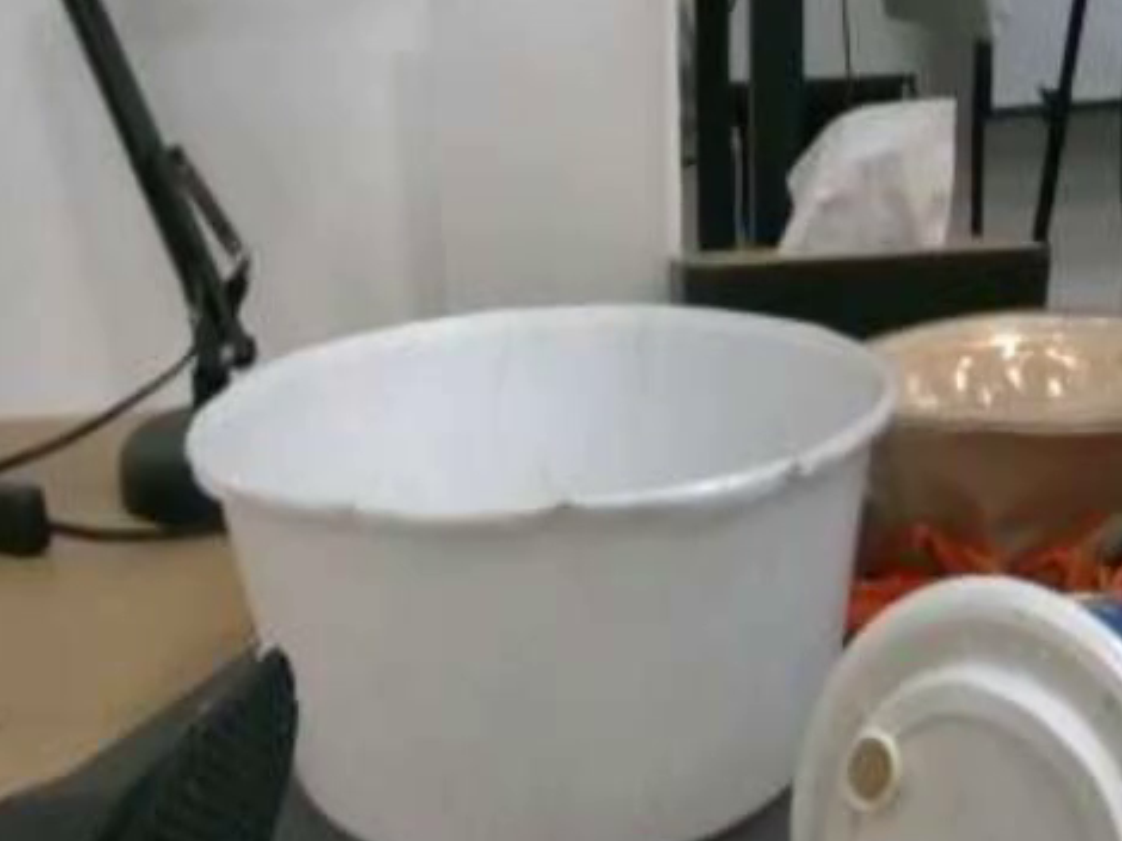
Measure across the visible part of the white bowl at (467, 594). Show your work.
True span: about 17.5 cm
Opposite edges: (248, 604), (849, 579)
Span in pixels = sqrt((849 - 248)^2 + (604 - 579)^2) = 602 px
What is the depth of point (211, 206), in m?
0.65
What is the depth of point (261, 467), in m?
0.40
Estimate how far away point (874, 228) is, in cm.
73.8
